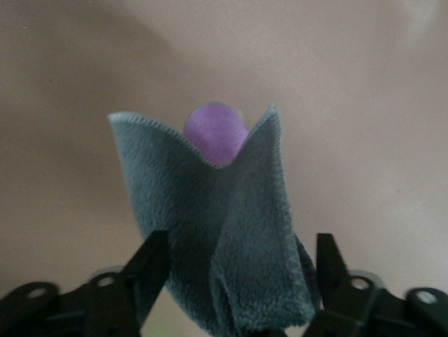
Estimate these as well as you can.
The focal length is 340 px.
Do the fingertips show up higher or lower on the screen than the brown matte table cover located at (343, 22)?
Lower
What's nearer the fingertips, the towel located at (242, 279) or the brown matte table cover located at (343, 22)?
The towel
